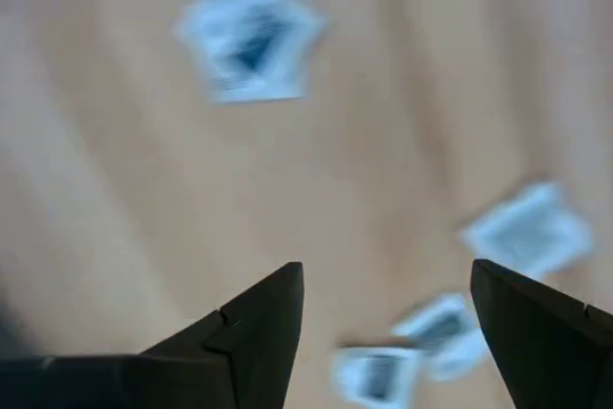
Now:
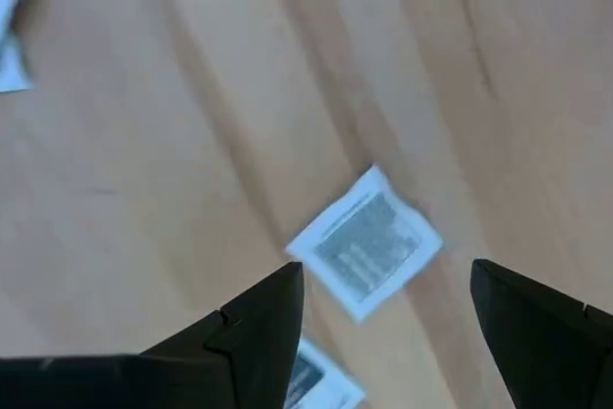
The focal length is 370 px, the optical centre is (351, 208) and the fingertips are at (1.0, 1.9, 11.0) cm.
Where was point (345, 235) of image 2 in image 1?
[507, 228]
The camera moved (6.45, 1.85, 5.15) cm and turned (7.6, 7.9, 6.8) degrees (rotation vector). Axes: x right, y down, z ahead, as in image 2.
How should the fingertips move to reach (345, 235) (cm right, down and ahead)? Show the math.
Match in image 1: (507, 228)
Lens distortion: small
With the camera's turn undone = (507, 228) rotated by (-7.6, -7.9, -6.8) degrees = (456, 261)
Parallax in x = 456 − 345 = 111 px
Pixels from centre = 456 − 351 = 105 px
Depth = (focal length × move right − pixels from centre × move ahead) ÷ parallax = (370 × 6.45 − 105 × 5.15) ÷ 111 = (2386.5 − 540.75) ÷ 111 = 1845.75 ÷ 111 = 16.6 cm
Right of the camera = (x − centre x) × depth ÷ focal length = (345 − 351) × 16.6 ÷ 370 = -0.3 cm
Down from the camera = (y − centre y) × depth ÷ focal length = (235 − 208) × 16.6 ÷ 370 = 1.2 cm
From the fingertips = (right, down, depth) − fingertips = (-0.3, 1.2, 16.6) − (1.0, 1.9, 11.0) = (-1.3, -0.7, 5.6) cm
Between the fingers? no
